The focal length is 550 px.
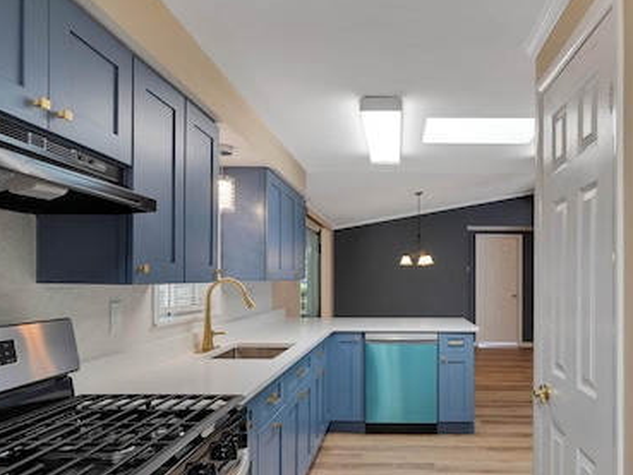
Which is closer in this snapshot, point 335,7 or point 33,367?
point 33,367

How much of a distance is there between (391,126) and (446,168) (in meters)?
1.69

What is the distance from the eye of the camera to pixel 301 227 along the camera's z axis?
4942 mm

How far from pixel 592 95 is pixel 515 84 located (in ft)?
4.58

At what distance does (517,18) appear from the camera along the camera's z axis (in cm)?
206

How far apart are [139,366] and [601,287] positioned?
1.98 metres

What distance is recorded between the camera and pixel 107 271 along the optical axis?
194cm

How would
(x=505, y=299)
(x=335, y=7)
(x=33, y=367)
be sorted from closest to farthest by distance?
(x=33, y=367), (x=335, y=7), (x=505, y=299)

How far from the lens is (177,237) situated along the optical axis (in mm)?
2297

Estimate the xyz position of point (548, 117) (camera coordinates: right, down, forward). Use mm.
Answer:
(851, -440, 1950)

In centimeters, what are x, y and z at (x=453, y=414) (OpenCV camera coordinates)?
(116, 149, 441)

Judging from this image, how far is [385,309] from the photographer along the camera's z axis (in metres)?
9.72

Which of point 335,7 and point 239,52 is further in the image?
point 239,52

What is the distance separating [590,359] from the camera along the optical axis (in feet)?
4.66

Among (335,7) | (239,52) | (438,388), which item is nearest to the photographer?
(335,7)

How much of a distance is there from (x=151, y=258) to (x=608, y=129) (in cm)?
155

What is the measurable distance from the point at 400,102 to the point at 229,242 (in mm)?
1361

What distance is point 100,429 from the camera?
158 centimetres

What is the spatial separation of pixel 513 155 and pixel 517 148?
0.61 feet

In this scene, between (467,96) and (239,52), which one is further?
(467,96)

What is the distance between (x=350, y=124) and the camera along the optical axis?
3573 millimetres

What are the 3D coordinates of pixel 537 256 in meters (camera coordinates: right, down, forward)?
(0.85, 0.07, 2.02)

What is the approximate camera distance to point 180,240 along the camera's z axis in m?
2.33
